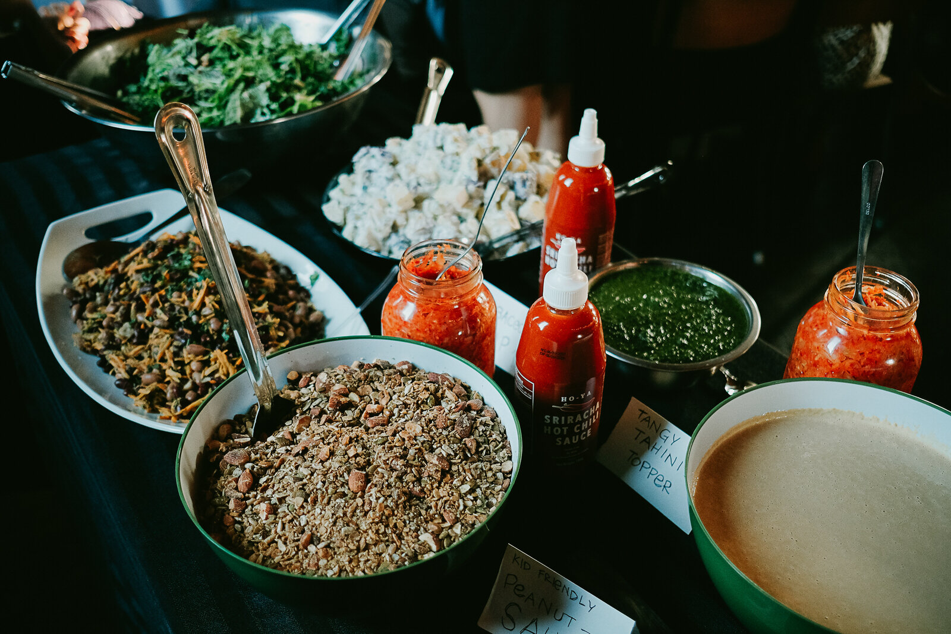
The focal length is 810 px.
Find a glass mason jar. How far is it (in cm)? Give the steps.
Position in the image: (860, 332)
Edge pixels: (787, 363), (917, 309)
Size in pixels = sqrt((917 - 787)**2 + (363 - 309)**2) = 141 px
Physical size ~ 11.1 cm
Distance = focal length * physical size / size in pixels = 810 * 11.1 / 141 = 63.8 cm
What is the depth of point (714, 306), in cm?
77.4
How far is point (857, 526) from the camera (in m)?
0.563
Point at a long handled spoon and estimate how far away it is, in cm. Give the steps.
Position in the image: (218, 256)
Edge pixels: (169, 106), (275, 425)
Size in pixels = sqrt((275 - 169)**2 + (425 - 106)**2) = 336 px
Physical size ~ 23.6 cm
Distance = focal length * physical size / size in pixels = 810 * 23.6 / 336 = 56.9 cm
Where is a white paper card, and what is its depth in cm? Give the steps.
Position in the image: (651, 460)
Edge pixels: (624, 410), (689, 533)
Size in pixels = sqrt((689 - 624)**2 + (533 - 410)**2) = 139 px
Physical size ~ 11.3 cm
Distance = focal length * physical size / size in pixels = 810 * 11.3 / 139 = 65.8 cm
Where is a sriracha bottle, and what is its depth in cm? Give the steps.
Position in the image: (561, 369)
Edge pixels: (559, 472), (567, 237)
Size in pixels = sqrt((567 - 559)**2 + (472 - 237)**2) = 235 px
Physical size ~ 17.5 cm
Distance = focal length * physical size / size in pixels = 810 * 17.5 / 235 = 60.3 cm
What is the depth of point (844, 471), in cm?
59.7
